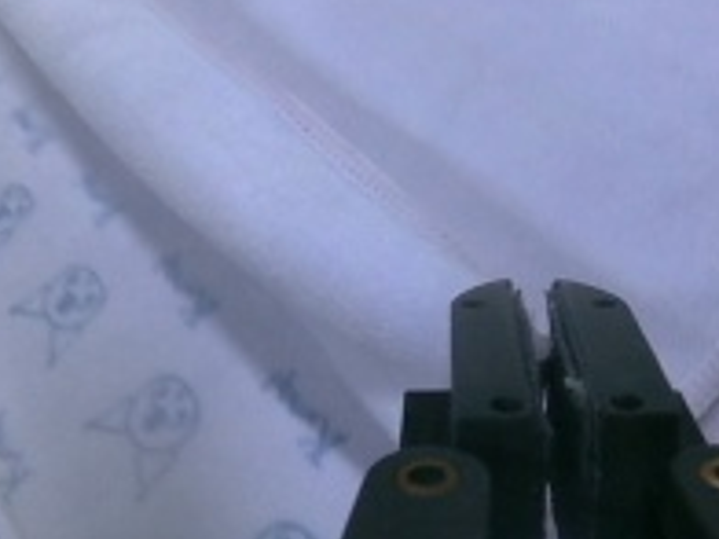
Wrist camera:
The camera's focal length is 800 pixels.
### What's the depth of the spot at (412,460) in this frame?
7.2 cm

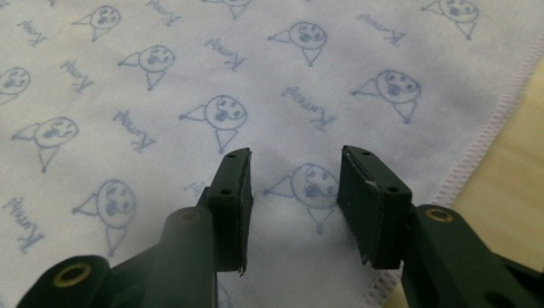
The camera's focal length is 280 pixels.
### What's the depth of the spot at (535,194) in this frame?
12.2 cm

